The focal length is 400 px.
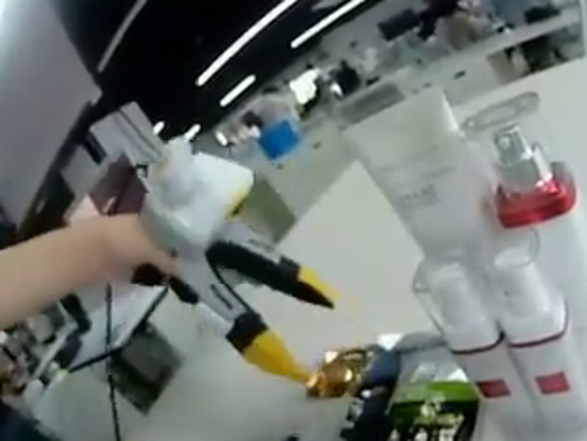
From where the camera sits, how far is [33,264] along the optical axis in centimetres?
29.8

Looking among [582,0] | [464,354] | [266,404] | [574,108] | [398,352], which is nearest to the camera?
[464,354]

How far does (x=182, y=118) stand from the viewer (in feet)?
16.12

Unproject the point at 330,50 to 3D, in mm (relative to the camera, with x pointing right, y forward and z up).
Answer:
(349, 4410, 2009)

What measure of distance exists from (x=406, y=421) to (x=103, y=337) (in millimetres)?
611

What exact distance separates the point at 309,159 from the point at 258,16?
237.8 centimetres

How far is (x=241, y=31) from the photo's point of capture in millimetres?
4328

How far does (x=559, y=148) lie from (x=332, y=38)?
4.38 meters

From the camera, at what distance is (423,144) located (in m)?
0.18

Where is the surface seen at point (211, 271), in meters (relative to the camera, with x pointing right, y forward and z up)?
(-0.066, 0.316, -0.039)

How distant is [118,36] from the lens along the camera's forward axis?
10.768 ft

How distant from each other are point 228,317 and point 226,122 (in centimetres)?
487.1

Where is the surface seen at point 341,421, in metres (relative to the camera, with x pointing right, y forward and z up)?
(0.035, 0.295, -0.162)

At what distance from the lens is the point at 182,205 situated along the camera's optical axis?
0.965 feet

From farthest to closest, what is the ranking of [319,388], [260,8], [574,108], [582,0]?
[260,8] > [582,0] > [574,108] > [319,388]

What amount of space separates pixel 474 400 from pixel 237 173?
24.1 centimetres

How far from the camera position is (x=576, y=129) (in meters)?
0.47

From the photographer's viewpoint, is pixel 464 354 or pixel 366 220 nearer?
pixel 464 354

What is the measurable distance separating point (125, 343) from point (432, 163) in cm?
54.6

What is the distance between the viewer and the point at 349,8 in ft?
13.43

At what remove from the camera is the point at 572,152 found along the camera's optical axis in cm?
42.2

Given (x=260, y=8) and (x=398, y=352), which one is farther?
(x=260, y=8)
